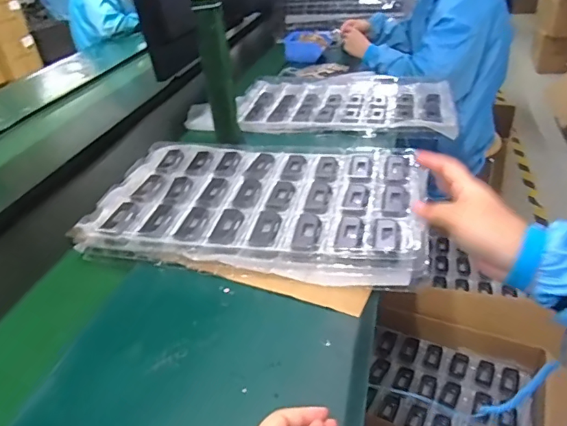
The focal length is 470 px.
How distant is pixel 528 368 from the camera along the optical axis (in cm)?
109.8

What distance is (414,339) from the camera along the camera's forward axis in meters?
1.203

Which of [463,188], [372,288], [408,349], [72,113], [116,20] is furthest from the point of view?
[116,20]

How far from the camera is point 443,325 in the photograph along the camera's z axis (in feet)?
3.854

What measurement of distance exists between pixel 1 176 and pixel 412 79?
3.522 ft

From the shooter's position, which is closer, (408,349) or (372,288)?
(372,288)

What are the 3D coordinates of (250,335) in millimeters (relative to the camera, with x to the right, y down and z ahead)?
(-40, 149, 572)

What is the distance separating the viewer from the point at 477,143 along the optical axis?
4.818ft

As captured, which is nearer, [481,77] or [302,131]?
[302,131]

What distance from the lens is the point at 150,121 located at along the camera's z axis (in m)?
1.417

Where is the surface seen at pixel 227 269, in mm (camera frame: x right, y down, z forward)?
(-78, 79, 652)

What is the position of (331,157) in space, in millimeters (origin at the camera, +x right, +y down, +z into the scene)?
(85, -99, 832)

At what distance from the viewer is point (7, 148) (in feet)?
3.911

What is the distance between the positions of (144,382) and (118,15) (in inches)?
80.88

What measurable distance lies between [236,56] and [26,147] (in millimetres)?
1208

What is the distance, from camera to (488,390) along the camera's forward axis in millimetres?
1080

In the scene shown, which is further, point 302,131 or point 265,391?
point 302,131

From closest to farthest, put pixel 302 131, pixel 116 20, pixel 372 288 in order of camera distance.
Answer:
pixel 372 288 → pixel 302 131 → pixel 116 20

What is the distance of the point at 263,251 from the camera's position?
647mm

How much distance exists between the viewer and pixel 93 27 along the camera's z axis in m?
2.200

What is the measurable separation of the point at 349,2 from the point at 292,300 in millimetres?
1383

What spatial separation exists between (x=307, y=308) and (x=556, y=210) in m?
1.725

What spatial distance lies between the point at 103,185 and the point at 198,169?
0.660 metres
